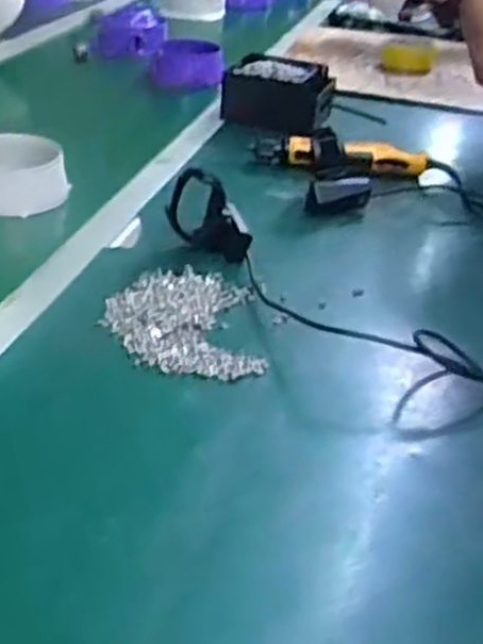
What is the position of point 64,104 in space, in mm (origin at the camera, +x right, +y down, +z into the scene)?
(-307, -378, 1404)

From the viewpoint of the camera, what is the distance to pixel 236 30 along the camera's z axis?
6.035 feet

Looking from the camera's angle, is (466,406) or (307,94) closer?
(466,406)

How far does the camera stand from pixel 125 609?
1.511ft

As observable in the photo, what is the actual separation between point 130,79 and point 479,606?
3.596 feet

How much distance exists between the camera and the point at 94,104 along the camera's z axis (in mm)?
1383

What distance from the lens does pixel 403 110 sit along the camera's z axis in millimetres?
1282

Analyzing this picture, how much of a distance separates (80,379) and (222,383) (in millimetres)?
111

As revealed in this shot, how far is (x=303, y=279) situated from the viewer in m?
0.80

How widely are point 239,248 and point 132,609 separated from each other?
0.42 metres

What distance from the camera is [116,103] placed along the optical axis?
4.486 feet

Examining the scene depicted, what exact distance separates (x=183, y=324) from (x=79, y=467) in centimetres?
19.5

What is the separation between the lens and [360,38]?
4.943ft

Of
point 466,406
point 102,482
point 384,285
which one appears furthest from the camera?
point 384,285

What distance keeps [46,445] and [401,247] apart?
0.47 meters

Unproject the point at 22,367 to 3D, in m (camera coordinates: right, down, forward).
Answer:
(-0.170, 0.036, 0.635)

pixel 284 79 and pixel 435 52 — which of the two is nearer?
pixel 284 79

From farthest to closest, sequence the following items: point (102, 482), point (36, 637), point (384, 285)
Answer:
point (384, 285), point (102, 482), point (36, 637)

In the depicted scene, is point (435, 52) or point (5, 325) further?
point (435, 52)

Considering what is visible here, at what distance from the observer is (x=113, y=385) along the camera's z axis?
2.080 ft

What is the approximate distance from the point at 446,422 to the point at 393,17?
132.2 cm

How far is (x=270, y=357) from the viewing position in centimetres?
70.2

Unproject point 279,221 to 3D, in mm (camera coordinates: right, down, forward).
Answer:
(39, -106, 881)
